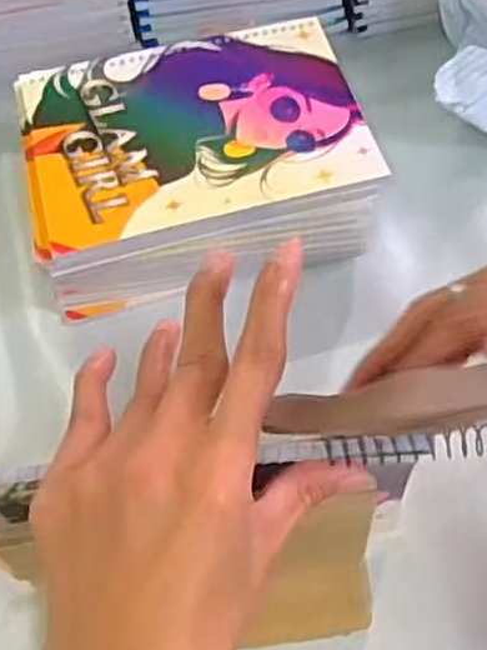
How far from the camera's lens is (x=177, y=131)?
0.482m

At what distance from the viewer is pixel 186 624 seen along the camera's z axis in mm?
241

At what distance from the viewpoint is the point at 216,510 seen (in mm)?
243

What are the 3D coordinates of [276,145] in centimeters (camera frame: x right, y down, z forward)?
(2.1, -10.9, 47.3)

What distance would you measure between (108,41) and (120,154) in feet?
0.557

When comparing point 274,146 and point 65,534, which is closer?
point 65,534

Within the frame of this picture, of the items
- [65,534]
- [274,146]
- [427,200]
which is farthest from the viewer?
[427,200]

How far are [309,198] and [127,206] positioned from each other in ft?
0.340

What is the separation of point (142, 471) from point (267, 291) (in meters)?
0.072

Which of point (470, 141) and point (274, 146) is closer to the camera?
point (274, 146)

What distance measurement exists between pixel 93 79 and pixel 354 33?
0.767ft

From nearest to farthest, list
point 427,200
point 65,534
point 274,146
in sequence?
point 65,534 → point 274,146 → point 427,200

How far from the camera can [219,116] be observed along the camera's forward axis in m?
0.487

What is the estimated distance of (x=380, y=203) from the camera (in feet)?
1.795

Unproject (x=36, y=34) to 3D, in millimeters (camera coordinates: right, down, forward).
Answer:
(-148, -211, 591)

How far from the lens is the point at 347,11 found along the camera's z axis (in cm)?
60.9

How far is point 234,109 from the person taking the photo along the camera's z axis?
0.489m

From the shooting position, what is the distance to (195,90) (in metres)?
0.499

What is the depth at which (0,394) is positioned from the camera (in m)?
0.485

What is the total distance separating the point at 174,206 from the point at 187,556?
25.5cm

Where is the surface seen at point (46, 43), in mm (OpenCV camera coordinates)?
(-142, -207, 596)

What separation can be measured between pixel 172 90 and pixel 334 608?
0.323 m

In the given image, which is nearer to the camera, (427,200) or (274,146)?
(274,146)
